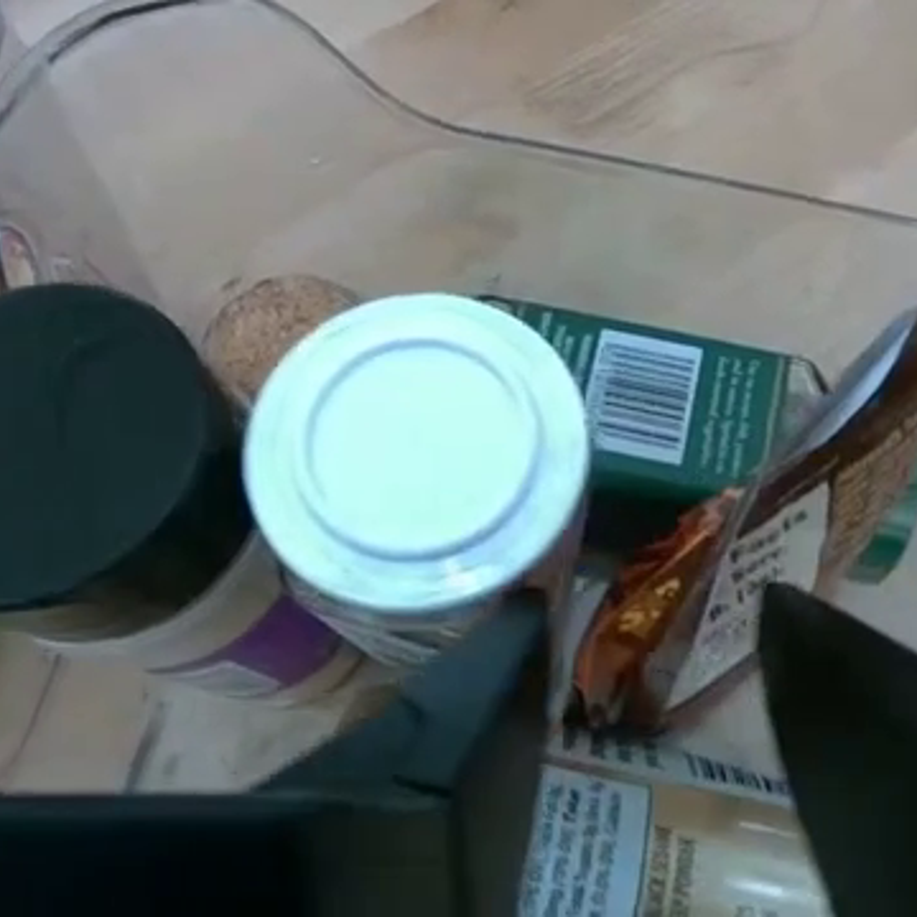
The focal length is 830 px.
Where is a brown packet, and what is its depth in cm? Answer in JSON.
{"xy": [765, 559], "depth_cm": 12.6}
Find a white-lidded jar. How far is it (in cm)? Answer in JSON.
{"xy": [416, 454], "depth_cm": 10.9}
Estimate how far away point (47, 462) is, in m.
0.103
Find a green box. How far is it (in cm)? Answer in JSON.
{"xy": [678, 413], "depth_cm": 18.3}
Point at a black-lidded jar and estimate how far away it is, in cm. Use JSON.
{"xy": [49, 454], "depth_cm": 10.4}
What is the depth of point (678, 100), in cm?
27.4
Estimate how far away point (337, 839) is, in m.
0.040
